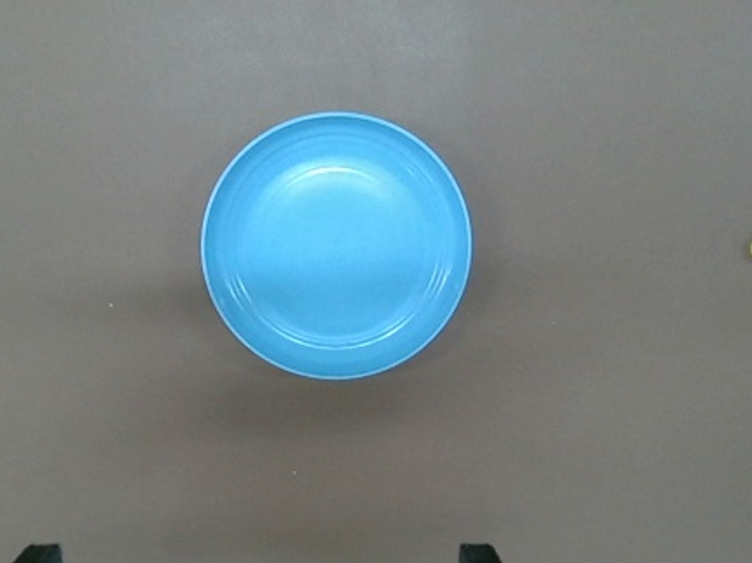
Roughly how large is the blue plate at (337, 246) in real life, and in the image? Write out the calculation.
True size ~ 19.6 cm
Edge pixels: (201, 245), (470, 245)
Size in pixels = 470 - 201 = 269 px
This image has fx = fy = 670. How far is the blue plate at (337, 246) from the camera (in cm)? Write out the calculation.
Distance = focal length * true size / size in pixels = 670 * 19.6 / 269 = 48.8 cm
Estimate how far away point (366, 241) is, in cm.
50.5
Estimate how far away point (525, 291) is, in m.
0.520
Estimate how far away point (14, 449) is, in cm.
55.3
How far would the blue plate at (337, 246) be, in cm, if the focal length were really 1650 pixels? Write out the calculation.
Distance = focal length * true size / size in pixels = 1650 * 19.6 / 269 = 120.2 cm
